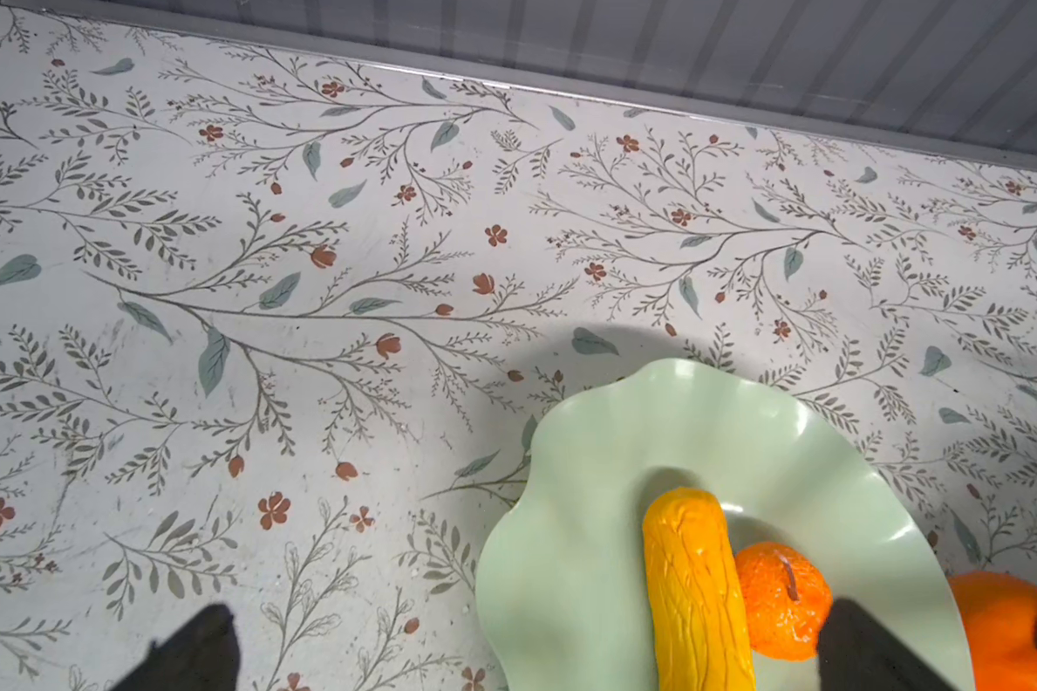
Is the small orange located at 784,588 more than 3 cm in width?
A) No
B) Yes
B)
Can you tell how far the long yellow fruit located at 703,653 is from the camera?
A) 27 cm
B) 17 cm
A)
